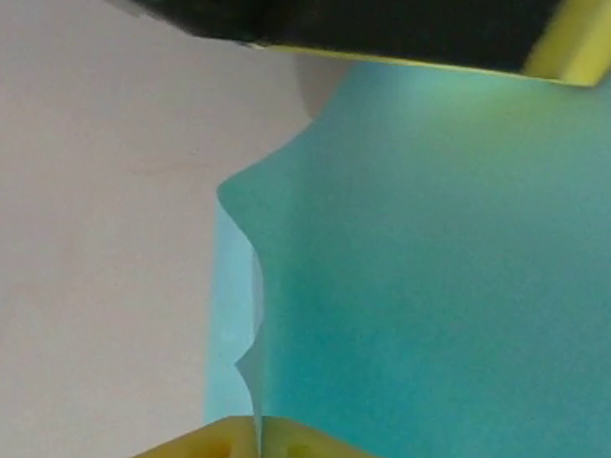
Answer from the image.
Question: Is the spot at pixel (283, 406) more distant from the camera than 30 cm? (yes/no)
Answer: no

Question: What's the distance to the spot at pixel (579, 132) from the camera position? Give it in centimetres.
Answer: 12.5

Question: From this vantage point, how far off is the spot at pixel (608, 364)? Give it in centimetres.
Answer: 11.6

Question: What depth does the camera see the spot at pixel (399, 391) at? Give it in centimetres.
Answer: 13.2

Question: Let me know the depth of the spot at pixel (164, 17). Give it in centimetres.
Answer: 8.5

